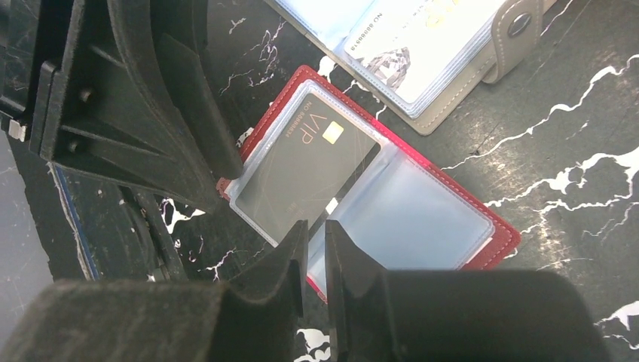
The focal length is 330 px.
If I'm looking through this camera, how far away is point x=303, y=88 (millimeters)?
195 mm

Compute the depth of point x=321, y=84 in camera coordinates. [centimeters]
20.0 cm

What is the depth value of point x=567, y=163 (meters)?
0.158 m

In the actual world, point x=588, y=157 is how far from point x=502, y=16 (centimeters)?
8.4 cm

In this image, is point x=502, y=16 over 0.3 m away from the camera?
no

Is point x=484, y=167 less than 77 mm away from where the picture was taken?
no

